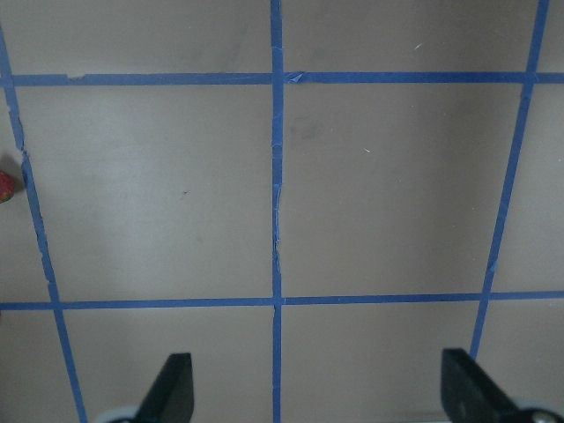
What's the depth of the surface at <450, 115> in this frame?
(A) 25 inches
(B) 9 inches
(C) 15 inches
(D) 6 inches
C
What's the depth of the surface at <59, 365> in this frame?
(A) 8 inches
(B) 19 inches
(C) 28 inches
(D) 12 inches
B
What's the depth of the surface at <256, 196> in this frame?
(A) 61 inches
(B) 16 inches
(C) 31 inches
B
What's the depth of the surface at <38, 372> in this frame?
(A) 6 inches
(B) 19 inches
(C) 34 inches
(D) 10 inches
B
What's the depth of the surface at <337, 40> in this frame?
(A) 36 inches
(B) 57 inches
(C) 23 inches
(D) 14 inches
D
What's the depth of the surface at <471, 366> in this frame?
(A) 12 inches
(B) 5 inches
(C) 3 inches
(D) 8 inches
B
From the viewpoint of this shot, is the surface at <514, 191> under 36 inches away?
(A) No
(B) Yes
B
